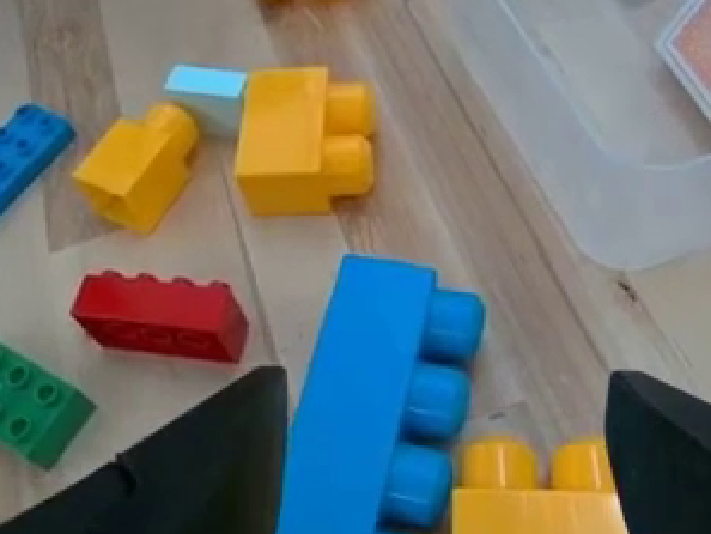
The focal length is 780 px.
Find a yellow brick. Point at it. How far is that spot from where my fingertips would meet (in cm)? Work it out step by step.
Where the fingertips would meet: at (450, 399), depth ≈ 10.9 cm
Yellow brick: at (132, 171), depth ≈ 34.7 cm
Forward = object depth - fingertip depth = 34.7 - 10.9 = 23.8 cm
Right of the fingertips ≈ -11.9 cm
Down from the fingertips ≈ -6.1 cm
Straight-line distance = sqrt(forward^2 + right^2 + down^2) = sqrt(23.8^2 + (-11.9)^2 + (-6.1)^2) = 27.3 cm
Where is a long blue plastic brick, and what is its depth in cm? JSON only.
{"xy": [5, 164], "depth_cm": 38.2}
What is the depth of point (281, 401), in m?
0.099
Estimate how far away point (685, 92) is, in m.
0.372
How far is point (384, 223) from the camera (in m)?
0.353
